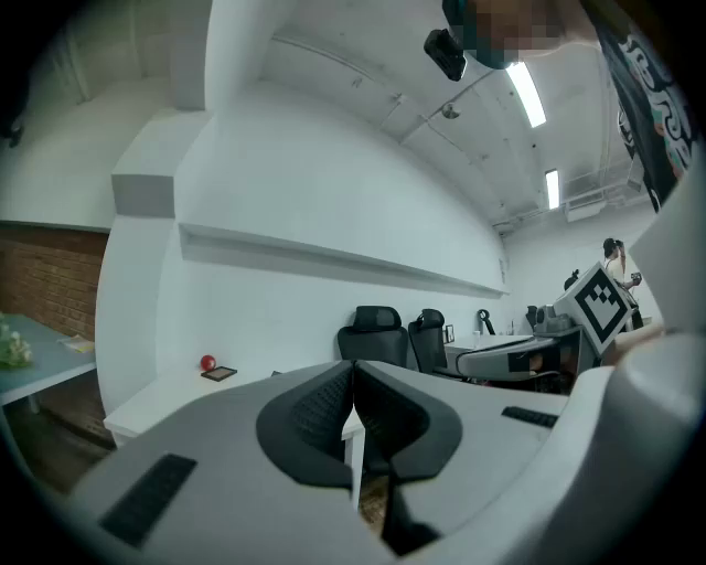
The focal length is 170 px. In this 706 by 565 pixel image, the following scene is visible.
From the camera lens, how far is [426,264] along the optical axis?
1.48m

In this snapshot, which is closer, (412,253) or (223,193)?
(223,193)

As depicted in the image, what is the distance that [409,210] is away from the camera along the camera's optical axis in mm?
1494

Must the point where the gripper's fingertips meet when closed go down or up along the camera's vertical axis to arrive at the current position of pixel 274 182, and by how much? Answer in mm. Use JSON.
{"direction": "up", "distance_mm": 649}

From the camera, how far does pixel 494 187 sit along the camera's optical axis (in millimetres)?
2220

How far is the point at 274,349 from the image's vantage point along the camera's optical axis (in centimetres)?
89.6

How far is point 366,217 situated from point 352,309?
0.68m

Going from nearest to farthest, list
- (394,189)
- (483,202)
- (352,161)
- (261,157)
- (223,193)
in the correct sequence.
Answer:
1. (223,193)
2. (261,157)
3. (352,161)
4. (394,189)
5. (483,202)

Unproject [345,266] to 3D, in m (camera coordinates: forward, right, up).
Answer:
(1.217, -0.051, 0.109)

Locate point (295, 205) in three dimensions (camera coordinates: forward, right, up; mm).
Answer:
(922, -345, 454)

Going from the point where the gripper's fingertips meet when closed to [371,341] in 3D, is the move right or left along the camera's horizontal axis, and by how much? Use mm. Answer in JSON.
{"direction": "right", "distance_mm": 119}

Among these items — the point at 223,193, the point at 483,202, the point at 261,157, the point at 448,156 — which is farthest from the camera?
the point at 483,202

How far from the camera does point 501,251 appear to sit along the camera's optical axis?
3.31 m

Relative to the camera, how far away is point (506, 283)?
3163 mm

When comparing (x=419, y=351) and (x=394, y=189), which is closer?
(x=419, y=351)

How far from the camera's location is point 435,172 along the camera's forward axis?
202.5 centimetres

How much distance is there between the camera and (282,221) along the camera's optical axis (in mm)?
875

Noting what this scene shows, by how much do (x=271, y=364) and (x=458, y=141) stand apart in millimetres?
3094

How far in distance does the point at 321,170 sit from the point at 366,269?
813 mm

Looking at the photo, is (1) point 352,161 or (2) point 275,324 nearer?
(2) point 275,324

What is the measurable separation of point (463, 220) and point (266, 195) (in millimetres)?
2653

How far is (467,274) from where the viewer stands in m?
1.95

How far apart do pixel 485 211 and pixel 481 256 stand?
4.732 ft

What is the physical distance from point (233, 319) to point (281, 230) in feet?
1.89

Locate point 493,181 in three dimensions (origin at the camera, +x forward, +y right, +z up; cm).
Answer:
(211.2, 242.7, 172.4)

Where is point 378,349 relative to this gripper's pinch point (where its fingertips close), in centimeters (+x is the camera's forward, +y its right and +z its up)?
(99.1, 17.3, -41.8)

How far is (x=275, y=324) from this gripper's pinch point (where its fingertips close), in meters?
0.96
